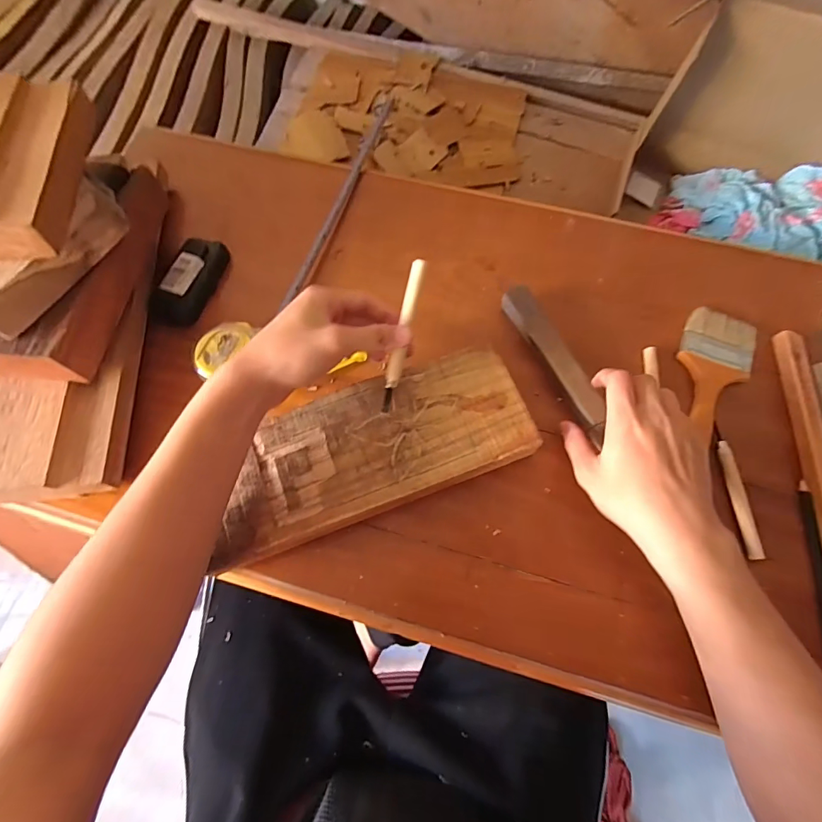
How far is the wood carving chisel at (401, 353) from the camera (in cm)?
35.9
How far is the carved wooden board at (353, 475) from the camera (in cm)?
39.2
